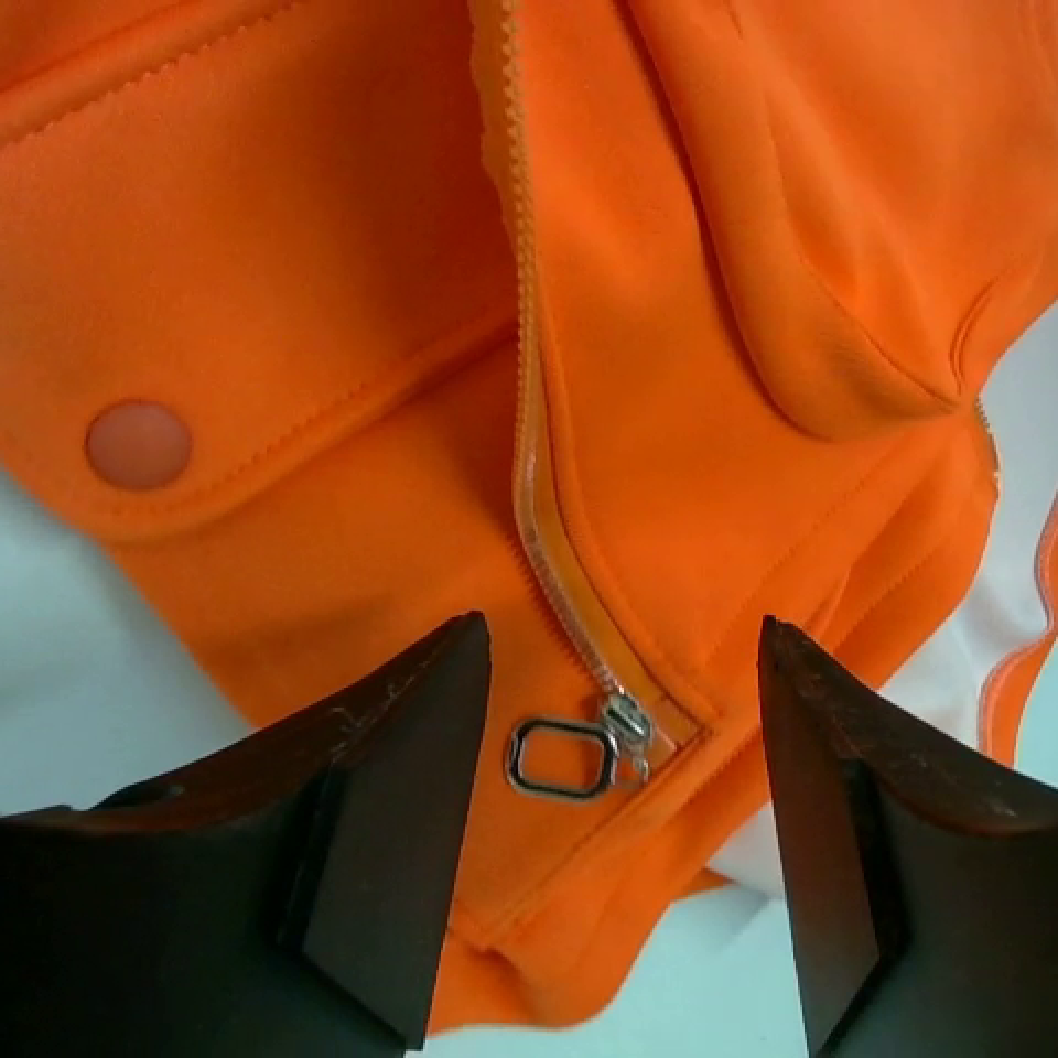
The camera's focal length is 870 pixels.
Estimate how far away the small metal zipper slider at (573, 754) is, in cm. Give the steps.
Actual size ≈ 3.4 cm
Opposite edges: (507, 776), (656, 729)
Size in the image = sqrt((656 - 507)^2 + (776 - 729)^2) = 156 px
Distance from the camera = focal length * actual size / size in the image = 870 * 3.4 / 156 = 19.0 cm
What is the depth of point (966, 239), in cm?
24.1
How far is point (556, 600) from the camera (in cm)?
18.0
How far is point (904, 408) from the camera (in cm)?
20.2
